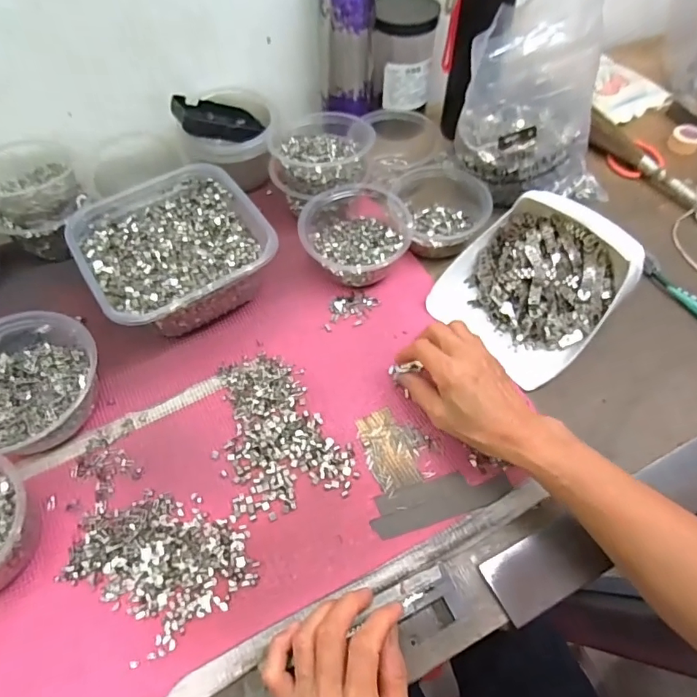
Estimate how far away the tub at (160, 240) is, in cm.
50.4
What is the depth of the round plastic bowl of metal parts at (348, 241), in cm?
52.0
